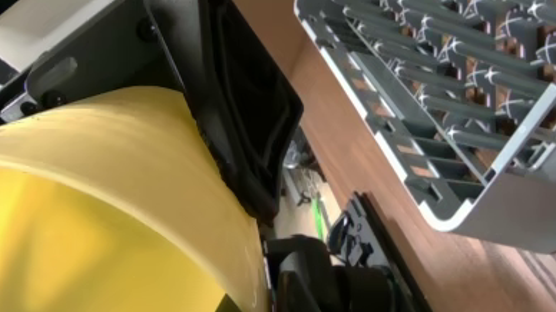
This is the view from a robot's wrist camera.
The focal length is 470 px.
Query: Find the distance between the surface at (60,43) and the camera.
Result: Roughly 14.6 cm from the viewpoint.
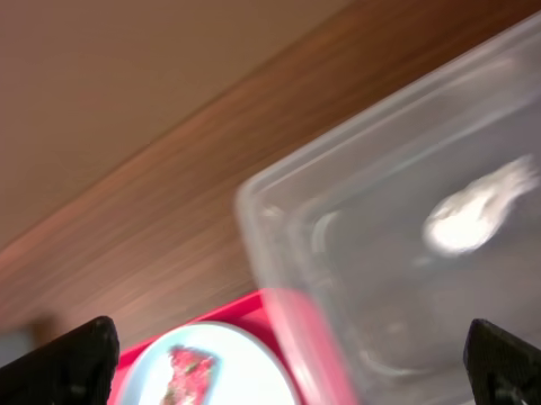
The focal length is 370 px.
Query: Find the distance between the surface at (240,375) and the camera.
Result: Roughly 32.6 cm from the viewpoint.
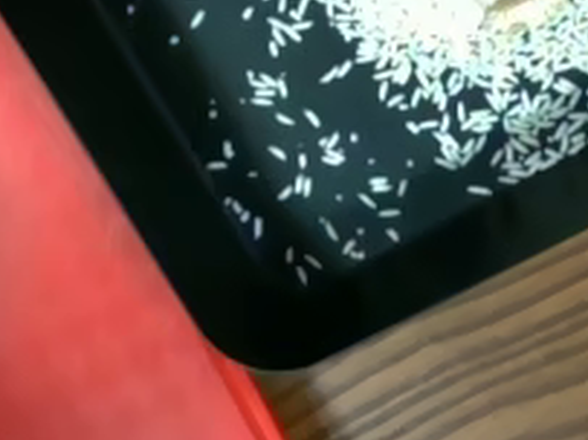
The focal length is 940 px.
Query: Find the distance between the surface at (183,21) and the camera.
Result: Roughly 29.1 cm from the viewpoint.
